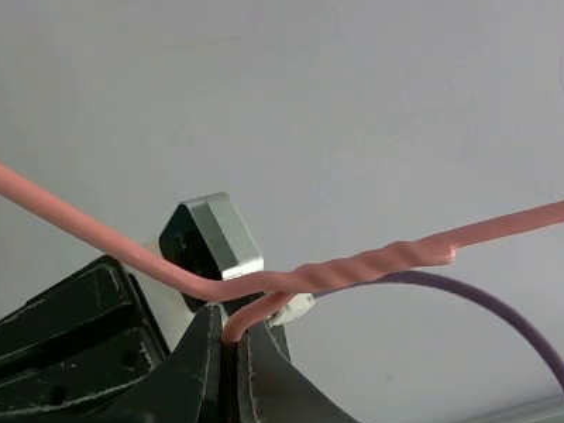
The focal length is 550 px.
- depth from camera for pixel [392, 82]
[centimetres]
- Maybe 56.8 cm.
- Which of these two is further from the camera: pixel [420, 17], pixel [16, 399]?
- Pixel [420, 17] is more distant.
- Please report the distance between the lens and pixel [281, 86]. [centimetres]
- Its depth is about 56.4 cm.
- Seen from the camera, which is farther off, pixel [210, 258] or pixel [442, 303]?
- Pixel [442, 303] is more distant.
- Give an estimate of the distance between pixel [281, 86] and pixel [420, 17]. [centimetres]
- They're about 14.4 cm apart.
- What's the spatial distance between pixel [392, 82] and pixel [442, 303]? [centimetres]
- Around 27.7 cm.
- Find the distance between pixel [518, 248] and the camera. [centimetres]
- 65.0 cm from the camera.
